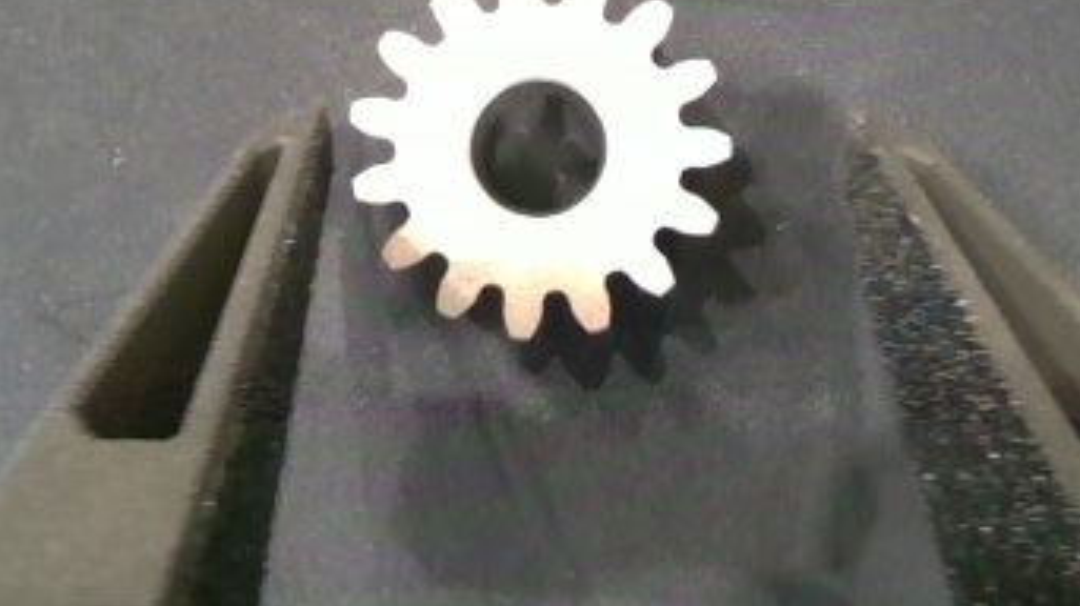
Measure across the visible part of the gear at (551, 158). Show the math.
True span: about 3.6 cm
Endpoints: (437, 44), (674, 281)
Apparent span = sqrt((674 - 437)^2 + (281 - 44)^2) = 335 px
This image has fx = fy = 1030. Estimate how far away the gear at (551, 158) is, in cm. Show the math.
Distance = focal length * true span / apparent span = 1030 * 3.6 / 335 = 11.1 cm
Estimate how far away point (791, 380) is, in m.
0.139
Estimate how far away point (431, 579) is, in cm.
14.1
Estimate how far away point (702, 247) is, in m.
0.139
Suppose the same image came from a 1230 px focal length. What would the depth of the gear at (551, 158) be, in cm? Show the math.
Distance = focal length * true span / apparent span = 1230 * 3.6 / 335 = 13.2 cm
